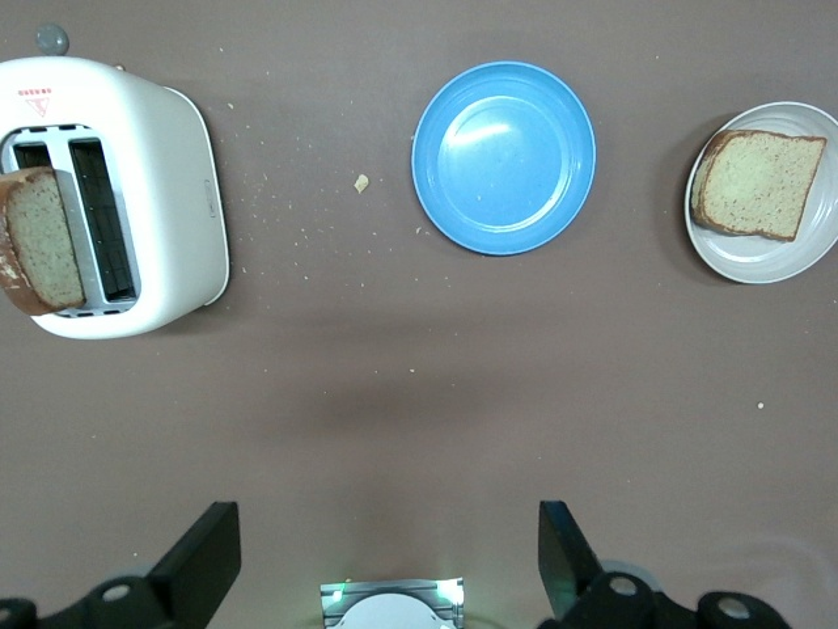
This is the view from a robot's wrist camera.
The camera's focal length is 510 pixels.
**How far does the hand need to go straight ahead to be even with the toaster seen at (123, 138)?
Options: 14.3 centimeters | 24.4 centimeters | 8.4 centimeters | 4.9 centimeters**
24.4 centimeters

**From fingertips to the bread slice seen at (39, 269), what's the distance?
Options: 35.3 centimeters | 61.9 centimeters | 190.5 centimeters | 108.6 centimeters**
35.3 centimeters

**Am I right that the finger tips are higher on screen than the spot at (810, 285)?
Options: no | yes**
no

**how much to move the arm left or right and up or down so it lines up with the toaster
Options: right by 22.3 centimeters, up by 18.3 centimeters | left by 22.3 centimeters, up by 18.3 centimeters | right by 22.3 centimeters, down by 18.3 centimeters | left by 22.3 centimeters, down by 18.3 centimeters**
left by 22.3 centimeters, up by 18.3 centimeters

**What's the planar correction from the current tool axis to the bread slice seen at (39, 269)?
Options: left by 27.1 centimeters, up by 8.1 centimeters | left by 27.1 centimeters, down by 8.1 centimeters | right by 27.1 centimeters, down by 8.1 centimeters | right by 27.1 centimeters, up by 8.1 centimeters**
left by 27.1 centimeters, up by 8.1 centimeters

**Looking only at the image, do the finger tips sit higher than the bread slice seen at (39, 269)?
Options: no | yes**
no

